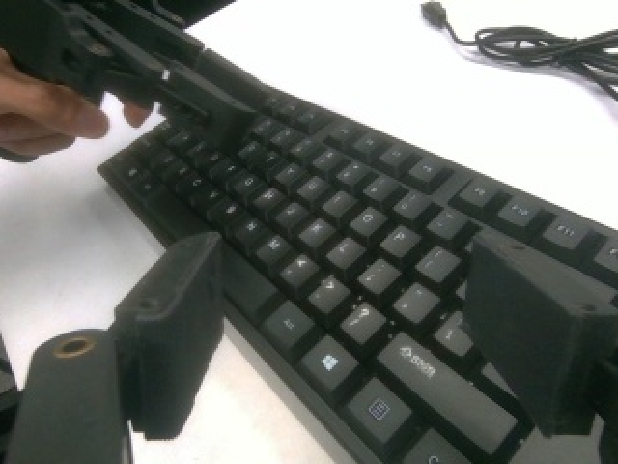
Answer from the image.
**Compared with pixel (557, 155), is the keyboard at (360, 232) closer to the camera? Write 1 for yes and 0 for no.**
1

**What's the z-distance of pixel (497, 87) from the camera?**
approximately 10.6 inches

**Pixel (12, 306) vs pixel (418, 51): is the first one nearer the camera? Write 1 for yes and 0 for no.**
1

